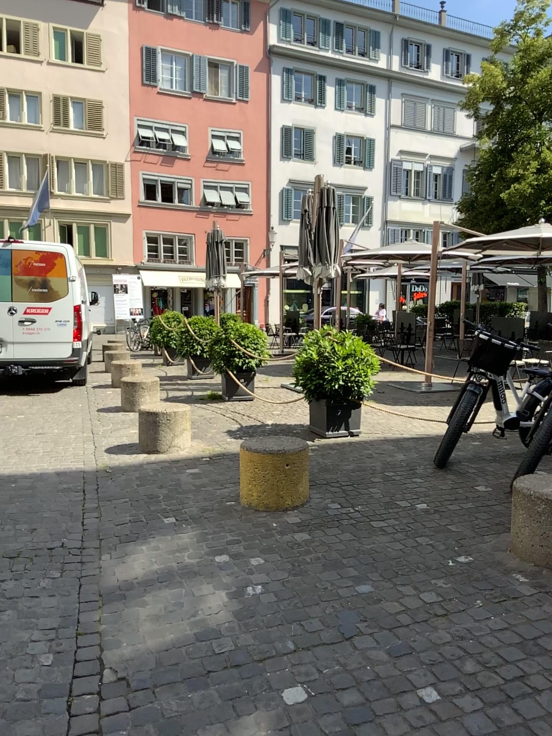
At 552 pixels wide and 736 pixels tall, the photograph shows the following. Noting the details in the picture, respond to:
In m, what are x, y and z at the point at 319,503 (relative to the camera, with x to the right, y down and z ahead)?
(0.29, 0.96, 4.28)

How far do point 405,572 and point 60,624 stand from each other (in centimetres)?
171

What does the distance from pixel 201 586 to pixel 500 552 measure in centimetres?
170

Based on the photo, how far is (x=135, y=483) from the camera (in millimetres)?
4746

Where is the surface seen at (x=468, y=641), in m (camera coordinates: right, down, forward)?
(0.80, 1.15, 2.57)

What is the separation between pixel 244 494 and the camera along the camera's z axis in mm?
4270

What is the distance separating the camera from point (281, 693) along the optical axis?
225 cm

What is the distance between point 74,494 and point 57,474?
0.53m

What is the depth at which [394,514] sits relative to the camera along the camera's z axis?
13.3 feet

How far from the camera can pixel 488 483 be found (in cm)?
473

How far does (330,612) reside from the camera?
2814 mm

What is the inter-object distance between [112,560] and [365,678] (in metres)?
1.62

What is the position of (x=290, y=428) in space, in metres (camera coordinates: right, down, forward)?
(0.10, 0.48, 4.70)

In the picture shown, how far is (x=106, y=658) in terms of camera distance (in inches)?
96.9

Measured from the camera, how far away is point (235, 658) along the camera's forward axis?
247 cm

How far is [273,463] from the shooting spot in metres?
4.21
